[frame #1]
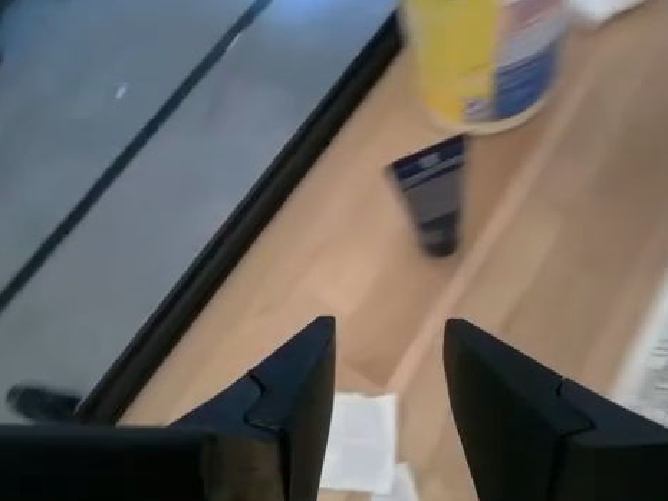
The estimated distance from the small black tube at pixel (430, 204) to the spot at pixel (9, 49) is 106.4 inches.
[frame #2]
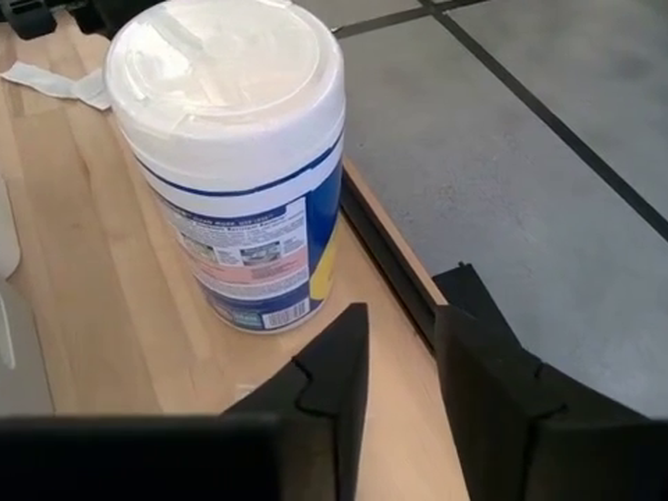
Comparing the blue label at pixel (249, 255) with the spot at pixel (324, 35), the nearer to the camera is the spot at pixel (324, 35).
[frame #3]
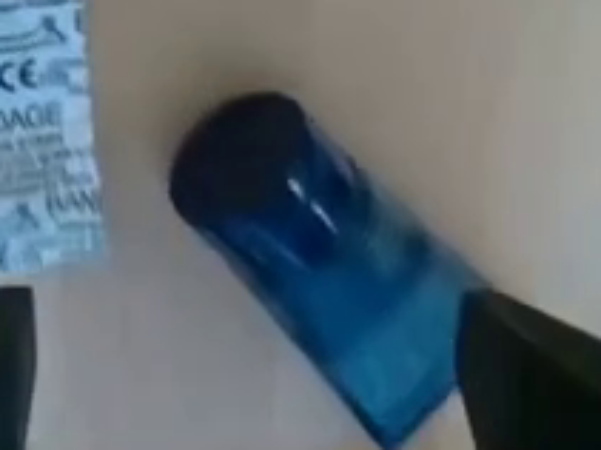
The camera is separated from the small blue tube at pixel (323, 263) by 7.0 inches.
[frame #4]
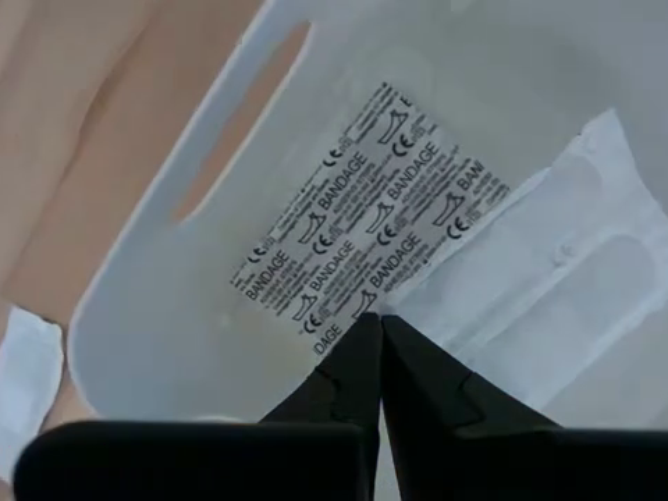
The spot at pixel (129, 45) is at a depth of 6.2 inches.
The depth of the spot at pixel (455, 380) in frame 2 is 3.5 inches.
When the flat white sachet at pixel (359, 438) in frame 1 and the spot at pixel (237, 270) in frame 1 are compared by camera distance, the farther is the spot at pixel (237, 270) in frame 1.
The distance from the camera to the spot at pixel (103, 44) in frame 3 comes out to 6.2 inches.
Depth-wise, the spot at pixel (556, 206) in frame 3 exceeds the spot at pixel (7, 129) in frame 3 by 2.5 inches.
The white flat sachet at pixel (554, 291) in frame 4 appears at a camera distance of 6.3 inches.
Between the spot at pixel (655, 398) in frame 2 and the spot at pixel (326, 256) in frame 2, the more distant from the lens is the spot at pixel (655, 398) in frame 2.
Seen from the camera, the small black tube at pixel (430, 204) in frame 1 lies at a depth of 10.6 inches.
